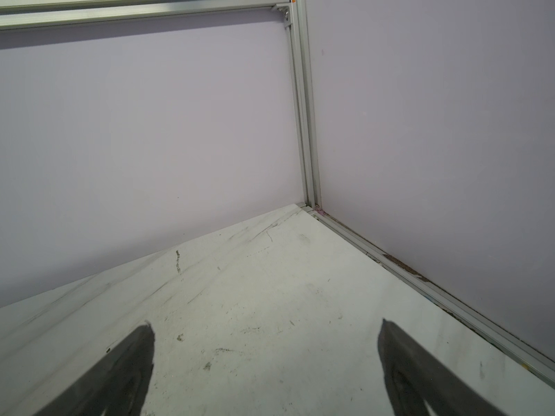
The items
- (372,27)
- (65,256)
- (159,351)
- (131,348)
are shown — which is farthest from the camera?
(65,256)

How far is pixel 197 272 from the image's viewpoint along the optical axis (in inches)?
15.17

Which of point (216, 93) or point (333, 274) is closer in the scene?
point (333, 274)

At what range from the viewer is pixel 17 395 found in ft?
0.796

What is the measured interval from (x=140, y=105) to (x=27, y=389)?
38.8cm

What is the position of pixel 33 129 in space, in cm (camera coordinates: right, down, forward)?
(-38.5, -11.6, 33.9)

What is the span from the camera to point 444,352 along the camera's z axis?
0.238 meters

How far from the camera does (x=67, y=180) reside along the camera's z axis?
0.378 metres

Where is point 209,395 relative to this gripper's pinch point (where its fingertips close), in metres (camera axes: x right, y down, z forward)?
(-0.059, 0.121, 0.130)

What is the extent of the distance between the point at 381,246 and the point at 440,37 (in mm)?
304

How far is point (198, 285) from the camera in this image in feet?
1.178

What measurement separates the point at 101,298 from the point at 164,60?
1.268 ft

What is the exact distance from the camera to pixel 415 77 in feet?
0.984

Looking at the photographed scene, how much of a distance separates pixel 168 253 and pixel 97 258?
0.459ft

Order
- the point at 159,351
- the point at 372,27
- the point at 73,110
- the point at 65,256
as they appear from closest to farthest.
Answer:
the point at 159,351 → the point at 372,27 → the point at 73,110 → the point at 65,256

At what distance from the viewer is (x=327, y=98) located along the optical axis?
0.455 meters

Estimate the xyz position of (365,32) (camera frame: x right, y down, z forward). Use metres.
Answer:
(0.126, -0.240, 0.341)

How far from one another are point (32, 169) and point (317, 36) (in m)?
0.534

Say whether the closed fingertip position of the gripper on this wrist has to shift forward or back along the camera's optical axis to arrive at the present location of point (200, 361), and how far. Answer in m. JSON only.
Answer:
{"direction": "forward", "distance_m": 0.161}

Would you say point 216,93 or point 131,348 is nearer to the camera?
point 131,348

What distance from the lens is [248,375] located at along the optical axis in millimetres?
238

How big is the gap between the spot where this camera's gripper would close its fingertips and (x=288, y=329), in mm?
201

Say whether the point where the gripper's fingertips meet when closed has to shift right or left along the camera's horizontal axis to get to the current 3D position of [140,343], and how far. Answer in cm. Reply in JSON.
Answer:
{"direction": "left", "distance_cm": 4.3}

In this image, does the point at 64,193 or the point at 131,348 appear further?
the point at 64,193

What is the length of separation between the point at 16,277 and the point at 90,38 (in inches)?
16.02

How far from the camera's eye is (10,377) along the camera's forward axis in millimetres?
262

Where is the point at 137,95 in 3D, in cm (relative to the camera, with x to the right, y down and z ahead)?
(-24.3, -18.2, 38.3)
